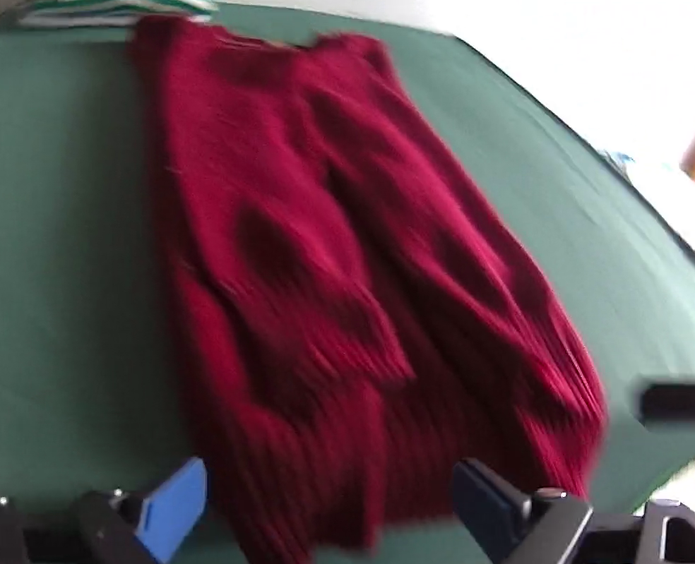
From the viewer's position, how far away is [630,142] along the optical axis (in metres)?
1.157

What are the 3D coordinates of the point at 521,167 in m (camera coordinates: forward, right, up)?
(0.489, 0.168, 0.114)

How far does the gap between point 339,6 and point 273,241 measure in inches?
28.52

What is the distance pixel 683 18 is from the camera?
92.0 cm

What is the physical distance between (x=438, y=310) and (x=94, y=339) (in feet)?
0.524

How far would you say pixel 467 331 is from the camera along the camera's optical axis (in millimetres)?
237

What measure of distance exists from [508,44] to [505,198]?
2.184ft

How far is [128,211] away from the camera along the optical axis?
11.41 inches

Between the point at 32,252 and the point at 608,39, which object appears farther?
the point at 608,39

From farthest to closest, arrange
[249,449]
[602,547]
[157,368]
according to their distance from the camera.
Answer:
[157,368] → [249,449] → [602,547]

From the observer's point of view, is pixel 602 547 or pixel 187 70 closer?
pixel 602 547

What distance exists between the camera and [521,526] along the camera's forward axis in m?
0.095

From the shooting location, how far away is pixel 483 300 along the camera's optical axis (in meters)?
0.258

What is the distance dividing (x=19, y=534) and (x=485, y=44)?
1.043 meters

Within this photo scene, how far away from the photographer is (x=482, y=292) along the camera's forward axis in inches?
10.30

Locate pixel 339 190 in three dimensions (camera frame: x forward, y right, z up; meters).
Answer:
(0.326, -0.005, 0.056)

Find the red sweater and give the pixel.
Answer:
(346, 265)

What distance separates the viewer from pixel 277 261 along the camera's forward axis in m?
0.246
